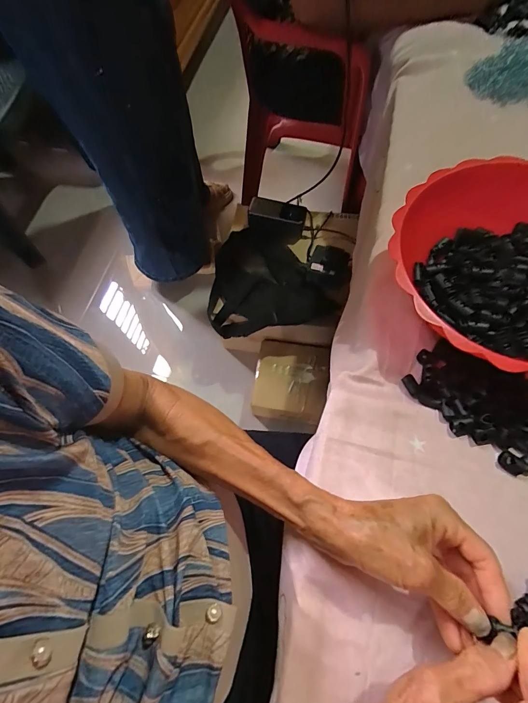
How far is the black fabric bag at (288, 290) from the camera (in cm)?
77.0
